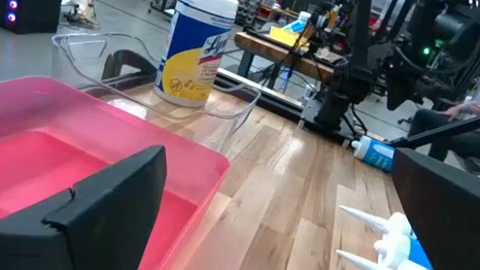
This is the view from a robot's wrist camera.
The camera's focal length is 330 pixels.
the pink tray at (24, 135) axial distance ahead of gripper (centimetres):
25.7
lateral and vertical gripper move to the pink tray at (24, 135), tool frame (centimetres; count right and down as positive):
(-28.6, 11.0)
